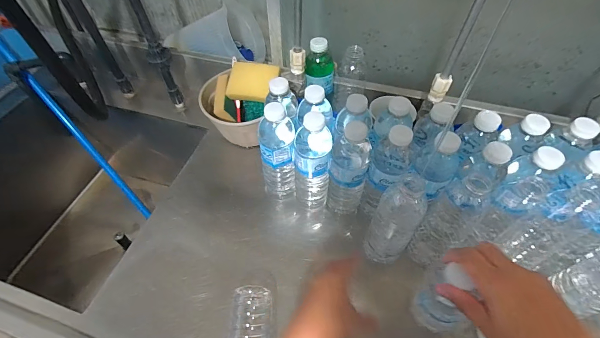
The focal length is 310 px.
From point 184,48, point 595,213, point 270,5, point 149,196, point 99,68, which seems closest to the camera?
point 595,213

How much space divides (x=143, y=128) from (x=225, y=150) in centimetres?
34.3

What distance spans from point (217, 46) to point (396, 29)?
39.5 cm

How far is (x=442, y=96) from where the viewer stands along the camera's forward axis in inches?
20.52

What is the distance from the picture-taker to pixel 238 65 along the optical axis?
655 mm

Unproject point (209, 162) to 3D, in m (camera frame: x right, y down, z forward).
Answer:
(-0.191, -0.014, 0.652)

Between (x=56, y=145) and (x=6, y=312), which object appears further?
(x=56, y=145)

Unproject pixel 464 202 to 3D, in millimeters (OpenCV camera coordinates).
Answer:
(244, 49, 468)

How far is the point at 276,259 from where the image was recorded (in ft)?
1.811

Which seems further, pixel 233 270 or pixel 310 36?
pixel 310 36

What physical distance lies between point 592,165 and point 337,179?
32.6 cm

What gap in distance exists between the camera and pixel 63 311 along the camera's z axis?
1.583 ft

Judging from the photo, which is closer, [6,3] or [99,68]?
[6,3]

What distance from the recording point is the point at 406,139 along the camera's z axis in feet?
1.420

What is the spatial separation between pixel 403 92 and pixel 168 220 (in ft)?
1.716

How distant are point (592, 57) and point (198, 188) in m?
0.755

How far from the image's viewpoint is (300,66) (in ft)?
1.848

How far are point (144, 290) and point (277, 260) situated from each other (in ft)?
0.726

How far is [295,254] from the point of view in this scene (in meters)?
0.555

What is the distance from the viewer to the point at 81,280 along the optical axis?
34.16 inches

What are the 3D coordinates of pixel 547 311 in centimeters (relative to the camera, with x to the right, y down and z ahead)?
(19.6, 11.3, 25.1)

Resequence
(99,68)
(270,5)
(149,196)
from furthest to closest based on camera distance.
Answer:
(149,196) → (99,68) → (270,5)

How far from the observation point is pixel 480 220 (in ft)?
1.595
